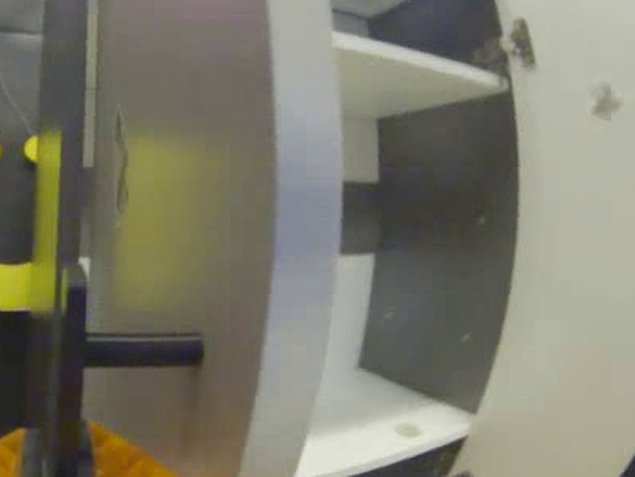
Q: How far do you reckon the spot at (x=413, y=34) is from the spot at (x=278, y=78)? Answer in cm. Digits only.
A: 62.6
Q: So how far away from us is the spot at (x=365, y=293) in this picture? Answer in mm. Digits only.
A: 767
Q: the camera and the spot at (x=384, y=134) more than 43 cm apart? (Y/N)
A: Y
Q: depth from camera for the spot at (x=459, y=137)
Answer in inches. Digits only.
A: 25.1
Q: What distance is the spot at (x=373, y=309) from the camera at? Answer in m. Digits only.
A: 0.771
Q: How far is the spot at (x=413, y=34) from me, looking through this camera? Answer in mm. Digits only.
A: 683
